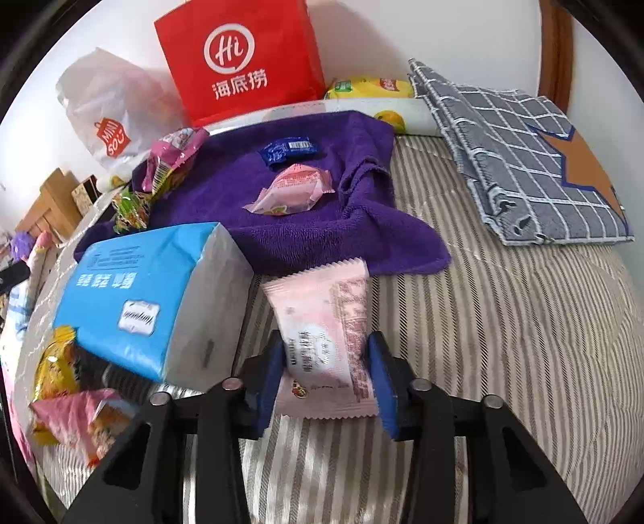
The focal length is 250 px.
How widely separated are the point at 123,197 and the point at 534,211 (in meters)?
0.378

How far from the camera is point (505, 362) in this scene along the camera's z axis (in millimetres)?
109

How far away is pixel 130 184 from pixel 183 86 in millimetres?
180

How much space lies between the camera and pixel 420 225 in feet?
0.485

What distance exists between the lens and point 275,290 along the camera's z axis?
0.360 ft

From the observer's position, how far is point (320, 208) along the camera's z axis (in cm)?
18.1

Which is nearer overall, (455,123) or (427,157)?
(455,123)

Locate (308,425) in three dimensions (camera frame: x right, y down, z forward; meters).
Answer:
(-0.009, 0.075, 0.107)

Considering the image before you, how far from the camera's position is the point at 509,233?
13.6cm

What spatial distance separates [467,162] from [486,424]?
0.204 metres

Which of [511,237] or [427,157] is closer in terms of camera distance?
[511,237]

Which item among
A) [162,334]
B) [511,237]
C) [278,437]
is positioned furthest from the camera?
[511,237]

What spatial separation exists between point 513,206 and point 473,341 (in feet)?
0.346

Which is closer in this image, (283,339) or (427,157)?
(283,339)

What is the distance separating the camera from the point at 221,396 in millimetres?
67

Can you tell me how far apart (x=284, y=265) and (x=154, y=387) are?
0.402 ft

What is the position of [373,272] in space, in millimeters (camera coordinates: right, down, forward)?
(29, -1, 153)

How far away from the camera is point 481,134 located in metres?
0.168

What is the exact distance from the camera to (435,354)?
4.73 inches

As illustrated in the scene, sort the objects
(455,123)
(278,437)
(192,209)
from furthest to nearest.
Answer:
(192,209)
(455,123)
(278,437)

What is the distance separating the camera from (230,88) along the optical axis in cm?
27.4

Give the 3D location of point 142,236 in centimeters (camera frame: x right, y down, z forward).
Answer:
(-11.3, -2.3, 12.0)

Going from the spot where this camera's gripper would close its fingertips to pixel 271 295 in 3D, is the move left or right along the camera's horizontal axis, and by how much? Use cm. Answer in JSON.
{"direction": "left", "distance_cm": 2.6}

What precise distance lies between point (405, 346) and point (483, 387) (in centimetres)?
5.2

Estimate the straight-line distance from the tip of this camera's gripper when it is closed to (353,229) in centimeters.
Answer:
6.2

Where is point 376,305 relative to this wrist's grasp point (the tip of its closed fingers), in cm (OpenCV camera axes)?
(2.7, -1.9, 1.4)

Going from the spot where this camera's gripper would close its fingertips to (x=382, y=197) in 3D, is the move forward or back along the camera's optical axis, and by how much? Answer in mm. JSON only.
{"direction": "forward", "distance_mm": 27}
